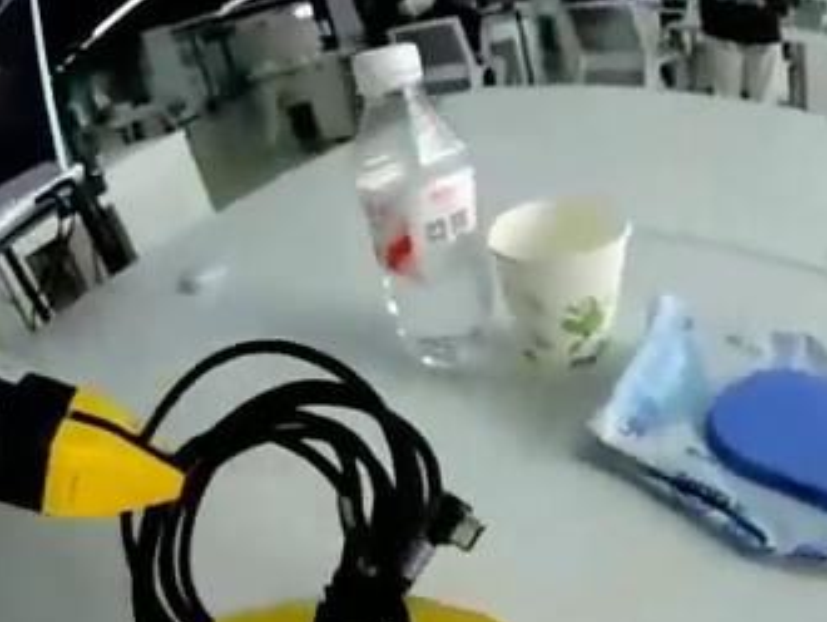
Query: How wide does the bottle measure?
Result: 0.055 m
